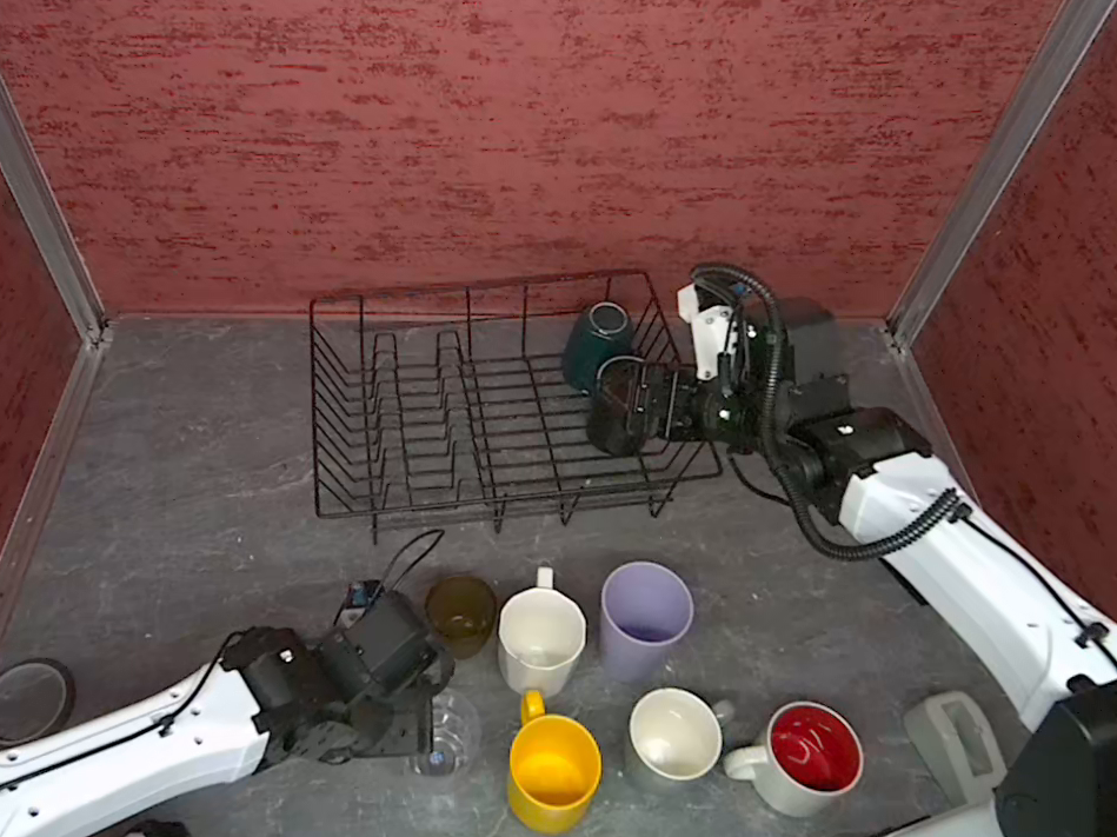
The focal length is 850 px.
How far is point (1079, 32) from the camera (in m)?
0.923
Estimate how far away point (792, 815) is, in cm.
81.7
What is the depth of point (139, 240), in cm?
116.8
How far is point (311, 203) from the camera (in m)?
1.117
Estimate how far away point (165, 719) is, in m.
0.510
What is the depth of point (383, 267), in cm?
119.7
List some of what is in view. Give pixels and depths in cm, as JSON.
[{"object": "dark green ceramic mug", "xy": [605, 332], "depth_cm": 105.0}, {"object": "white ceramic mug", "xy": [540, 629], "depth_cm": 87.7}, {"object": "lilac plastic cup", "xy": [650, 605], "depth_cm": 85.4}, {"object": "cream white mug", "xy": [671, 731], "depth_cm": 82.7}, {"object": "white mug red inside", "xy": [810, 756], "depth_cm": 83.6}, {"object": "yellow mug", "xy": [554, 763], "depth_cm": 83.3}]
